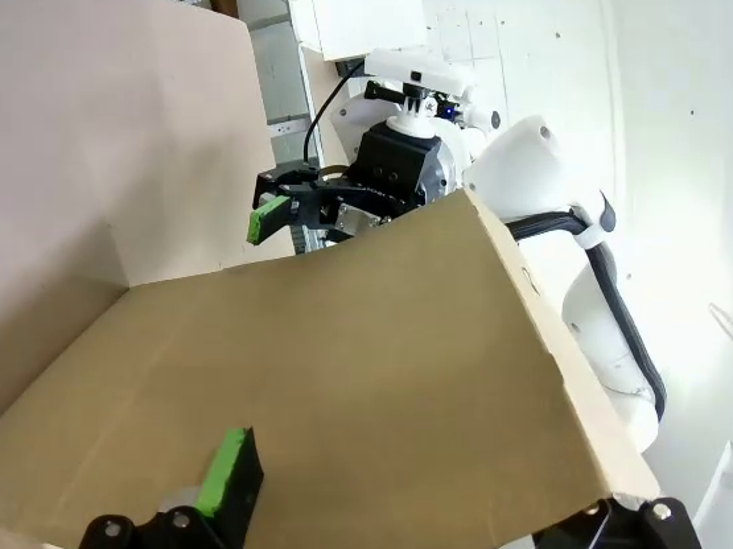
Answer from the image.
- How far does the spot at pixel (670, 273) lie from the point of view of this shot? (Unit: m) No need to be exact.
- approximately 2.5 m
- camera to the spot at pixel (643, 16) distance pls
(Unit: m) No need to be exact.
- approximately 2.1 m
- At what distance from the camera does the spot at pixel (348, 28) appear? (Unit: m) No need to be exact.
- approximately 1.7 m
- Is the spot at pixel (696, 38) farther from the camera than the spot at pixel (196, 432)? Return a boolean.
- true
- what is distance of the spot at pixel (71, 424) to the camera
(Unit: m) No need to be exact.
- approximately 0.2 m
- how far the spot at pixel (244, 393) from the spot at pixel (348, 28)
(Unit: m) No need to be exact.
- approximately 1.9 m
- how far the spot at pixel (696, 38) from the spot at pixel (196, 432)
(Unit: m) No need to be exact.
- approximately 2.6 m
